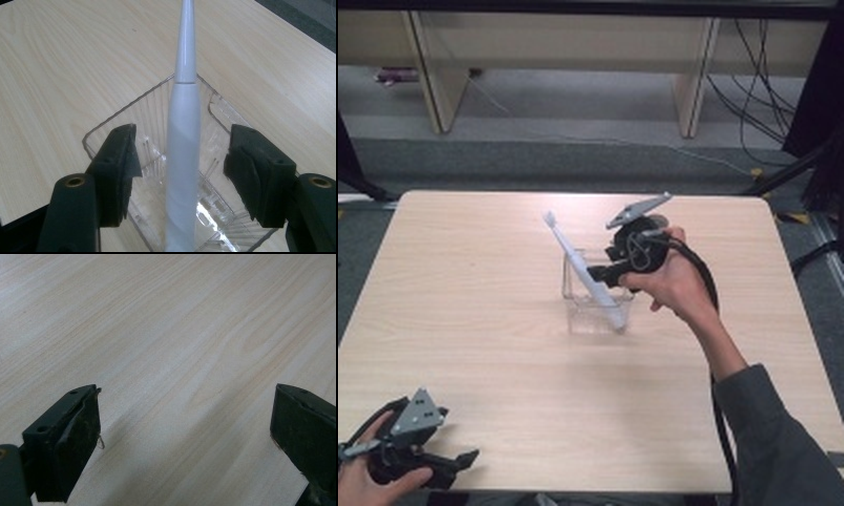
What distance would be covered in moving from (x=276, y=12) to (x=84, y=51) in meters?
1.35

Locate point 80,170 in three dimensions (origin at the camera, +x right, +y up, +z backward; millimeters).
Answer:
(-95, -48, -243)

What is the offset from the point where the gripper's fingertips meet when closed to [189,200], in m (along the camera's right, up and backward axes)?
(0.009, -0.044, -0.043)

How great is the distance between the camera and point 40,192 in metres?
0.23

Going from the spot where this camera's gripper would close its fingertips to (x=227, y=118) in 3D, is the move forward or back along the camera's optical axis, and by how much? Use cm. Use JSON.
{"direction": "forward", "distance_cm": 4.4}

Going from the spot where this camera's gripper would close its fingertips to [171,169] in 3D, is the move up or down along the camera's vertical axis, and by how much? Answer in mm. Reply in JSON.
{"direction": "down", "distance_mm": 23}

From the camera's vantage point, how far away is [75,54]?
323 mm

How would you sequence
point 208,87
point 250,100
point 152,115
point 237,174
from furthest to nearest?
1. point 250,100
2. point 152,115
3. point 208,87
4. point 237,174

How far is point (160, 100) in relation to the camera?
0.558 feet

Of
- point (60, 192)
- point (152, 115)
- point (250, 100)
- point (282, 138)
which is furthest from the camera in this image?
point (250, 100)

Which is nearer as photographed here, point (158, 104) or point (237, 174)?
point (237, 174)

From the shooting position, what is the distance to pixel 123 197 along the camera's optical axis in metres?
0.07

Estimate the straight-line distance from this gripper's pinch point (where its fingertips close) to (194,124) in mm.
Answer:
39

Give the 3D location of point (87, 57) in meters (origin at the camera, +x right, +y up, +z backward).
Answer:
(-0.114, 0.098, -0.321)

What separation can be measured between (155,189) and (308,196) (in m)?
0.18

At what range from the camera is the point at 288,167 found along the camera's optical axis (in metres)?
0.07

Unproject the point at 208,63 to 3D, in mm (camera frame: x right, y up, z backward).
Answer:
(56, 86, -317)

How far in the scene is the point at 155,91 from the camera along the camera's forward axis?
15.9cm

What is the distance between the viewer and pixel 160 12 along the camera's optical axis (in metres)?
0.37

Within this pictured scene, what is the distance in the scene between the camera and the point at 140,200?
22.9cm

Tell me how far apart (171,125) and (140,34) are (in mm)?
243

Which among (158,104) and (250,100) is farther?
(250,100)

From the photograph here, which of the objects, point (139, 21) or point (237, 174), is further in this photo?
point (139, 21)

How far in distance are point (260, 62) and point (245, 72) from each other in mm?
30

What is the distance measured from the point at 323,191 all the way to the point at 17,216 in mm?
258

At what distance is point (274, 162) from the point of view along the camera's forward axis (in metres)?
0.07

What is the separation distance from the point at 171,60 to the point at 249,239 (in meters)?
0.25
